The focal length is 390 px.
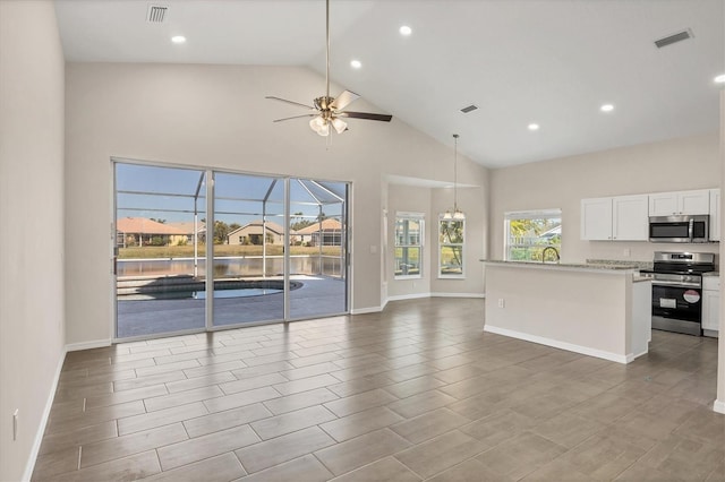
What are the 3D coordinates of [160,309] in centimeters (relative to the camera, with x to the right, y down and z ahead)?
(-336, 114, 654)

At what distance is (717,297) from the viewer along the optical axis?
5.35 meters

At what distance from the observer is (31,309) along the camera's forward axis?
2.54 meters

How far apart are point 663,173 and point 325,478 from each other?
6.86 meters

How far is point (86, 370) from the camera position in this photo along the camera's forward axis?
3.99m

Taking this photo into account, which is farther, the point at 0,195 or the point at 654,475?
the point at 654,475

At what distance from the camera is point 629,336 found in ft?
14.3

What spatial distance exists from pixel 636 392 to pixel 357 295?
428cm

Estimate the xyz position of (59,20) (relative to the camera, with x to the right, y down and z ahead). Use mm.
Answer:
(-2949, -2144, 3826)

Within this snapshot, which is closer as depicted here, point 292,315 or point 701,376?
point 701,376

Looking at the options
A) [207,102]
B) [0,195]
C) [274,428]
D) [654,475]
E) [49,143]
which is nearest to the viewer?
[0,195]

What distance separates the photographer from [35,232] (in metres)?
2.72

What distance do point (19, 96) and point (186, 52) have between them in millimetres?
3189

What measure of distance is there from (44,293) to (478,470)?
11.2ft

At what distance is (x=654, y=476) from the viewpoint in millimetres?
2246

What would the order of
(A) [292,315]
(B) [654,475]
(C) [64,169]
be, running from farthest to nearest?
(A) [292,315], (C) [64,169], (B) [654,475]

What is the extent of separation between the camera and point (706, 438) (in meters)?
2.68

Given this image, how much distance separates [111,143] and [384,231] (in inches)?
177

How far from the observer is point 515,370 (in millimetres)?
4035

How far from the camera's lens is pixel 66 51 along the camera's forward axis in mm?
4410

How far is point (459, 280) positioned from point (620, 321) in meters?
4.71

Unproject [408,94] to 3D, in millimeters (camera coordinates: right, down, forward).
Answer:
(752, -2403, 6441)

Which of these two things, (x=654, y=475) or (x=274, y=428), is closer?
(x=654, y=475)
